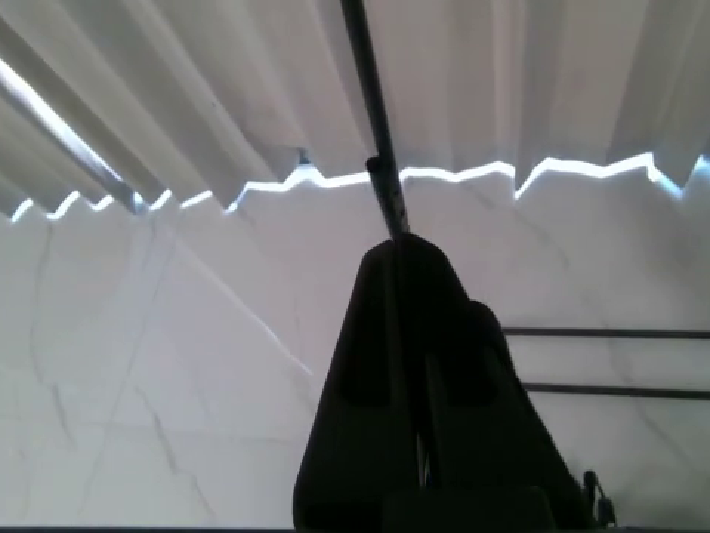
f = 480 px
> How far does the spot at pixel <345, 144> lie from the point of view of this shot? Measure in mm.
That's 1522 millimeters.
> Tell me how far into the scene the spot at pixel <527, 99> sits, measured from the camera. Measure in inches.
I'd say 49.9 inches.
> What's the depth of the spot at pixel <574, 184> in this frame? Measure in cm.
The spot at pixel <574, 184> sits about 139.0 centimeters away.
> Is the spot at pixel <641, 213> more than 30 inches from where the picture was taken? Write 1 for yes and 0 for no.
1
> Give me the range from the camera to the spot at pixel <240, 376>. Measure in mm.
Close to 1328 millimeters.
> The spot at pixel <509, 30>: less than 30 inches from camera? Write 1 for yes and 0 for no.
0
